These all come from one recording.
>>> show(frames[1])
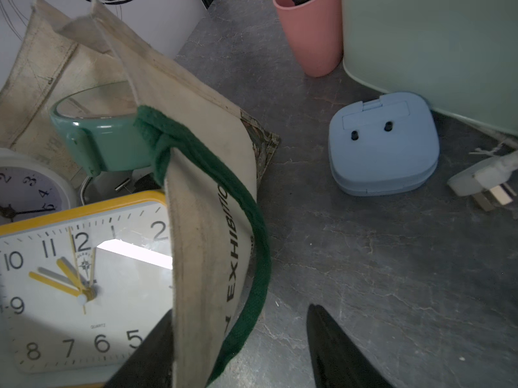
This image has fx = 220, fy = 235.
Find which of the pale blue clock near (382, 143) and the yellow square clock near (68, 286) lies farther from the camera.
the pale blue clock
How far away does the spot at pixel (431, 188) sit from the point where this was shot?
approximately 221 millimetres
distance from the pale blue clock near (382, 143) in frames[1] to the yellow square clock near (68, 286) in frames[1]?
approximately 267 millimetres
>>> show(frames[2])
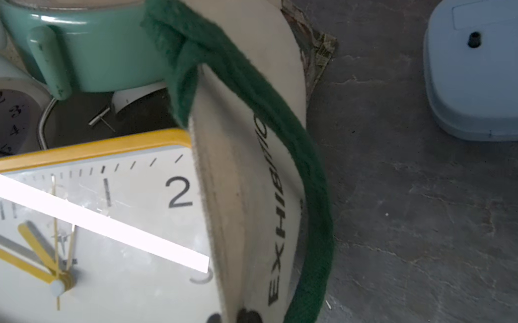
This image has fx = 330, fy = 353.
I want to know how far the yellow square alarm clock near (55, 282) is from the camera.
approximately 123 millimetres
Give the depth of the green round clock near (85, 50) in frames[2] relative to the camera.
approximately 147 millimetres
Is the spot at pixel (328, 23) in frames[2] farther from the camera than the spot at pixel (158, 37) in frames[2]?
yes
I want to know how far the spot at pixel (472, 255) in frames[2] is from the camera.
approximately 219 millimetres
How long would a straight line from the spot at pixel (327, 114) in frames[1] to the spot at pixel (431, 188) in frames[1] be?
approximately 141 millimetres
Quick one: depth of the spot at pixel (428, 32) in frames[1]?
approximately 177 millimetres
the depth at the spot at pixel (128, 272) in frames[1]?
approximately 123 millimetres
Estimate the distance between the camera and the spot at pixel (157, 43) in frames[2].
approximately 77 millimetres
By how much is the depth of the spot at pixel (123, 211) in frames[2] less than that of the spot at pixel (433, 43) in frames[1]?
63 millimetres
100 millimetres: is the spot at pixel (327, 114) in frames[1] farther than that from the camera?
yes
